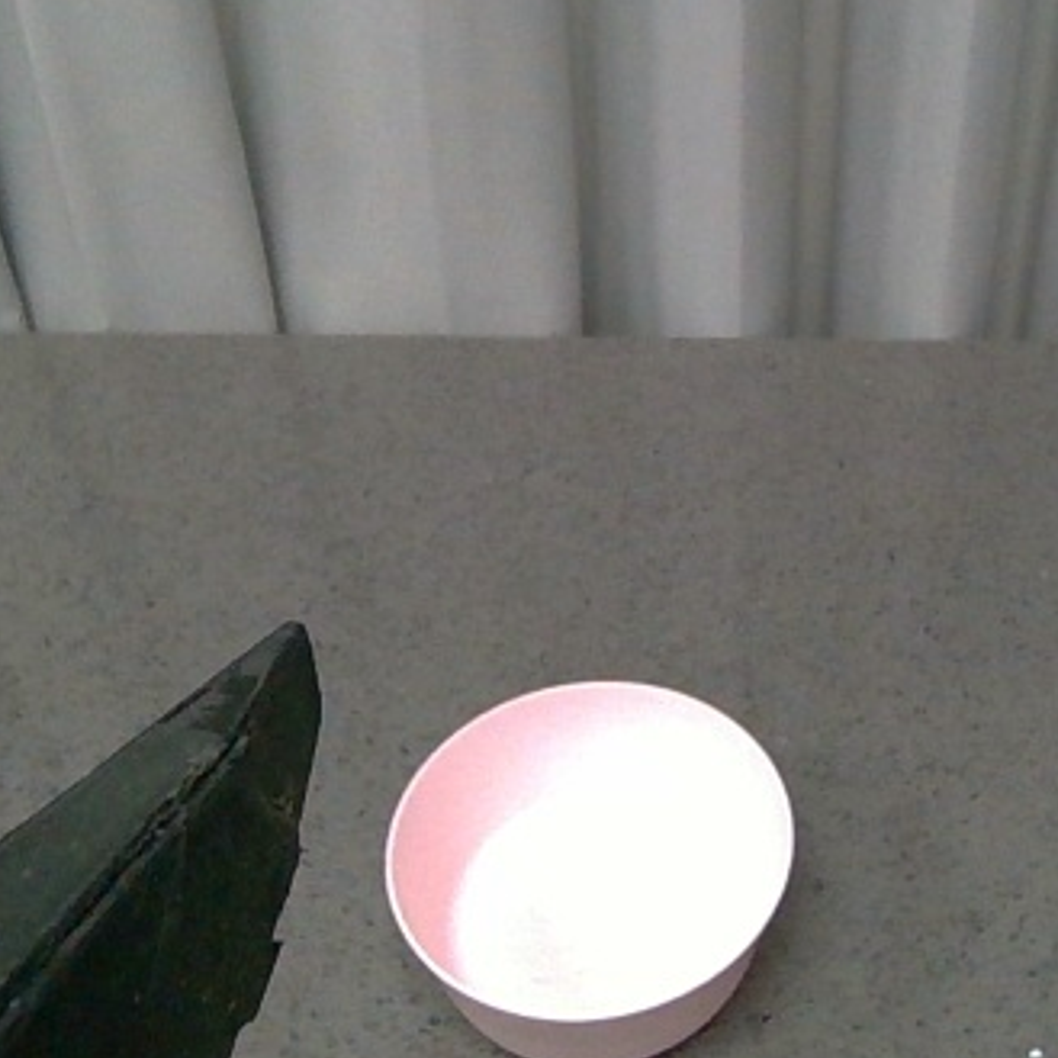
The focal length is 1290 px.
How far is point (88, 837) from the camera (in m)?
0.074
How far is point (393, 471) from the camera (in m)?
0.626
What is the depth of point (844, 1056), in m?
0.374
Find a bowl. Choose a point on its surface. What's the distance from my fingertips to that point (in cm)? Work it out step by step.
Where the fingertips would meet: at (812, 657), depth ≈ 10.0 cm
Bowl: at (593, 850), depth ≈ 43.2 cm
Forward = object depth - fingertip depth = 43.2 - 10.0 = 33.2 cm
Right of the fingertips ≈ -4.8 cm
Down from the fingertips ≈ 14.0 cm
Total distance = √(forward² + right² + down²) = √(33.2² + (-4.8)² + 14.0²) = 36.3 cm
